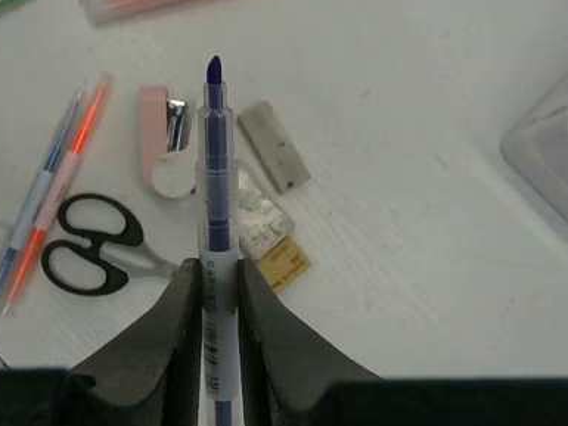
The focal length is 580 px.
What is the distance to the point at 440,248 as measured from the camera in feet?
1.193

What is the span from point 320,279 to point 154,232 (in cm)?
10.3

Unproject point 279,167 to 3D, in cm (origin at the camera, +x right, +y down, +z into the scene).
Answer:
(-0.3, -2.7, 34.1)

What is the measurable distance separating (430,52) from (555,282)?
0.161 metres

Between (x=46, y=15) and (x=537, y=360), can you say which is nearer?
(x=46, y=15)

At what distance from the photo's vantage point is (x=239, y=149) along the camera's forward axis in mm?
349

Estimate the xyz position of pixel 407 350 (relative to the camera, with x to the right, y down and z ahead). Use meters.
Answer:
(0.073, 0.081, 0.357)

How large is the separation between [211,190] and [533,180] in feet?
0.936

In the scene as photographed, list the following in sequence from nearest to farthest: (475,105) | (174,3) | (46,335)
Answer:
(46,335), (174,3), (475,105)

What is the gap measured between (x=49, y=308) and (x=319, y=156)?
0.183 metres

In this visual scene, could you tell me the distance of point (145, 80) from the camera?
0.343 meters

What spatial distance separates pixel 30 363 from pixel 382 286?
211 mm

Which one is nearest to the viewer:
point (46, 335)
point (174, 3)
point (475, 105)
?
point (46, 335)

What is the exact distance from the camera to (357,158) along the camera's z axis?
0.359 m

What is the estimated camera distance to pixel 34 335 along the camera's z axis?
0.325 metres

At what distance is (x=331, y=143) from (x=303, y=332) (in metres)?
0.270

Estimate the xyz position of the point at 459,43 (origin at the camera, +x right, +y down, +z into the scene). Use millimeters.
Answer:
(110, -107, 373)

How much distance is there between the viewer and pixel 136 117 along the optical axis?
0.341 meters

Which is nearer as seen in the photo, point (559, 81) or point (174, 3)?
point (174, 3)

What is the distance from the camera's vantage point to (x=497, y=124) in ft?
1.225

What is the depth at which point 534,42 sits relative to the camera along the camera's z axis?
1.248 feet

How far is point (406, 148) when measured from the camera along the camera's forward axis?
0.364 meters

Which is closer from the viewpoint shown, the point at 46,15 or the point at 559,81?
the point at 46,15
